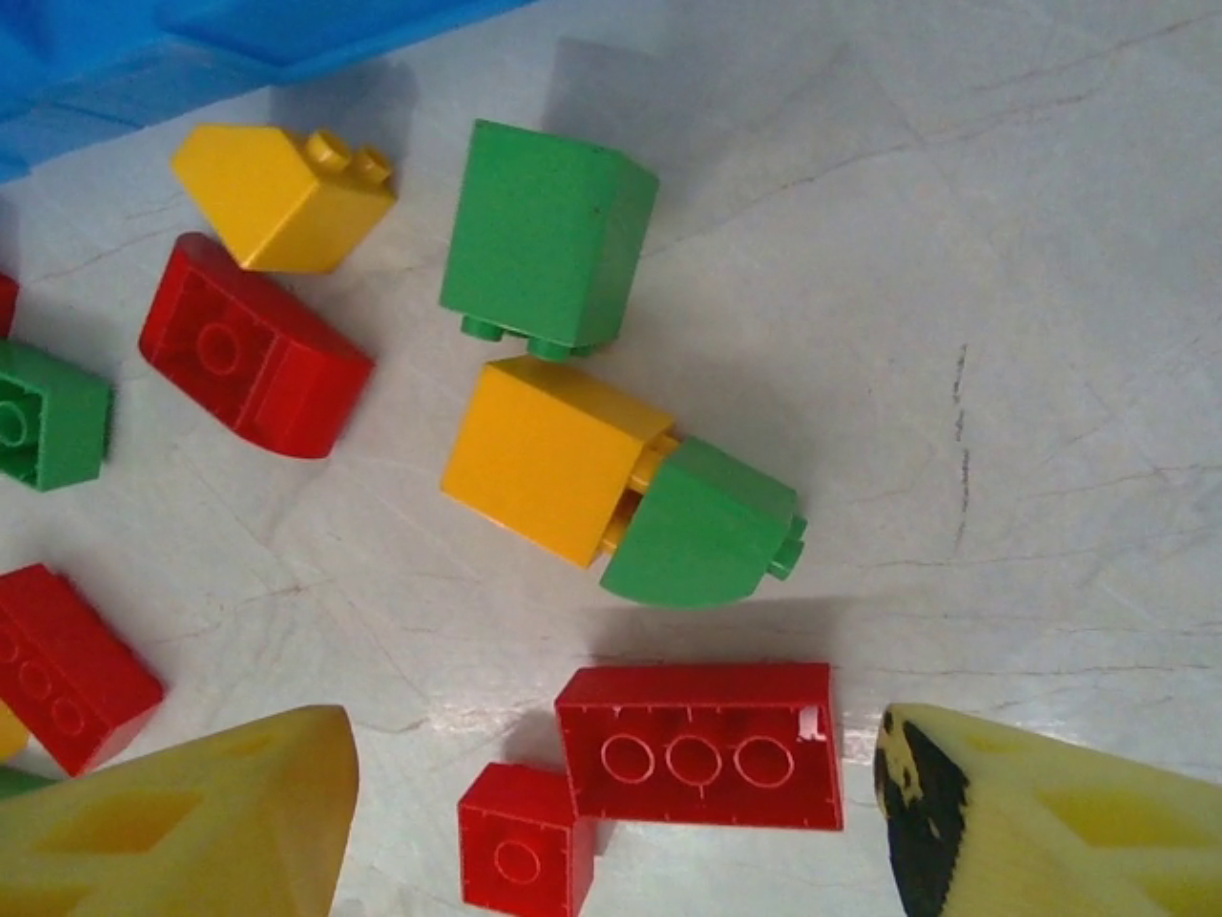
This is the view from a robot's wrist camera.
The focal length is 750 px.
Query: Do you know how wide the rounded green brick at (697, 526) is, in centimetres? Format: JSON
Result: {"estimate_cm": 3.3}
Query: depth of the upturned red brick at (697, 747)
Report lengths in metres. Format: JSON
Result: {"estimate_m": 0.176}
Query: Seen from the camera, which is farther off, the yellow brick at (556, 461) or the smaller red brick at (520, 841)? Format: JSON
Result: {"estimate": "smaller red brick"}
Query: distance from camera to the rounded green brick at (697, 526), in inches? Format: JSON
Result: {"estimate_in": 6.0}
